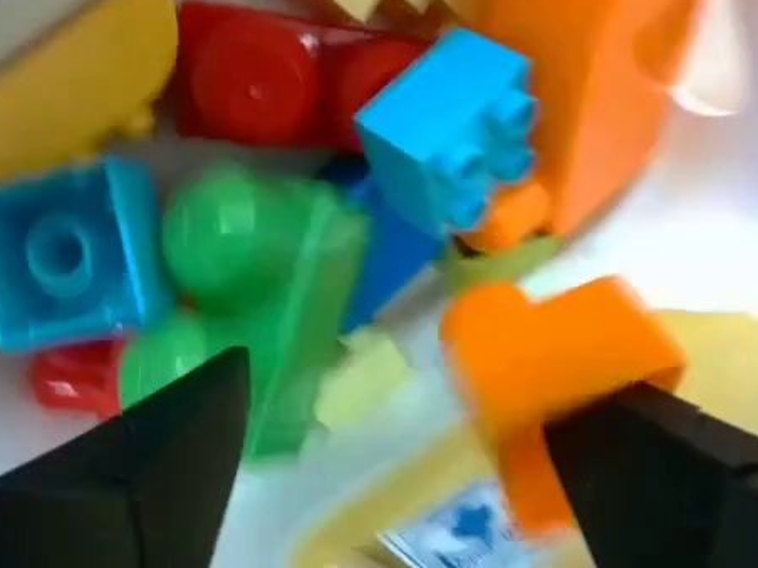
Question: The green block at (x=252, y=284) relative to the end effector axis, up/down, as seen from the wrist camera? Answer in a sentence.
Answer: It's 0.6 inches up.

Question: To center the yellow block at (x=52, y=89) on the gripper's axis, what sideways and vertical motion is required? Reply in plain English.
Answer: 2.7 inches to the left and 2.1 inches up, then it's aligned.

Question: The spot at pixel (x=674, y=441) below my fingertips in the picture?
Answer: Yes.

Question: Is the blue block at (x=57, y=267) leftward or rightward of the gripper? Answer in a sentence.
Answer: I'd say left.

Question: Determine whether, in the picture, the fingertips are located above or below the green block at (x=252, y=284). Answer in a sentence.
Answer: In the picture, the fingertips are below the green block at (x=252, y=284).

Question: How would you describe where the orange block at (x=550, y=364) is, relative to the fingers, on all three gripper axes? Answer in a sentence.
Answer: It needs 0.9 inches to the right, 0.5 inches up and 0.8 inches back.

